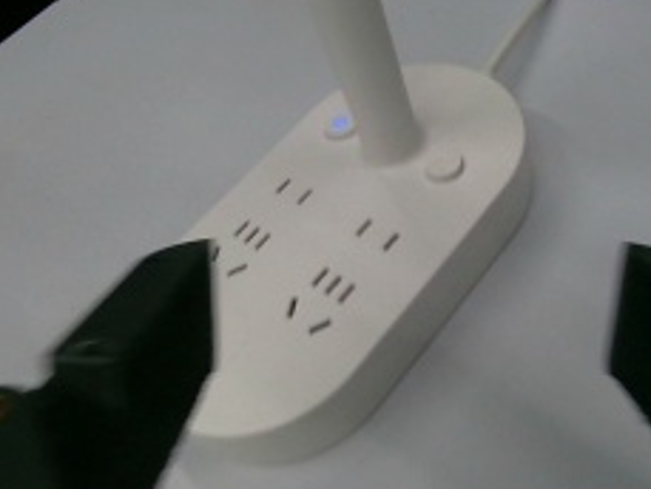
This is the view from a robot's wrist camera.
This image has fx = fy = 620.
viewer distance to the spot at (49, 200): 34.6 centimeters
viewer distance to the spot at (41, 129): 39.5 centimeters
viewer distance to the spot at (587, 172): 23.9 centimeters
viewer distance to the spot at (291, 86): 33.4 centimeters
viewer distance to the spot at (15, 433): 6.2 centimeters
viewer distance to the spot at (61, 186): 35.1 centimeters
